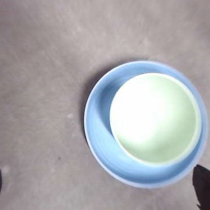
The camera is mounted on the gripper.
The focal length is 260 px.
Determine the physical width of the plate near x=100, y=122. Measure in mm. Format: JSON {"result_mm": 203}
